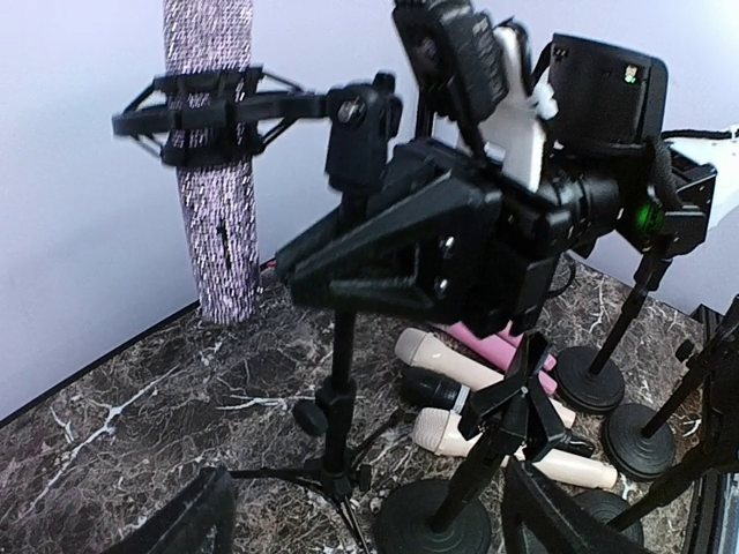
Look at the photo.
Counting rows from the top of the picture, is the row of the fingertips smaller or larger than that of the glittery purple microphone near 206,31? Larger
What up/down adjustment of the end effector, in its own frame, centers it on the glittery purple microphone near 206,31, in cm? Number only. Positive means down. -12.5
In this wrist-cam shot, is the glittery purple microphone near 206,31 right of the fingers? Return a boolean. False
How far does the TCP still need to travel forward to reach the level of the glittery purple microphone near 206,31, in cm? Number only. 9.6
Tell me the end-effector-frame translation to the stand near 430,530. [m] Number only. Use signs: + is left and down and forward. (-0.059, 0.239, 0.121)
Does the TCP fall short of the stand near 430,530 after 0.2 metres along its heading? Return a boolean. False
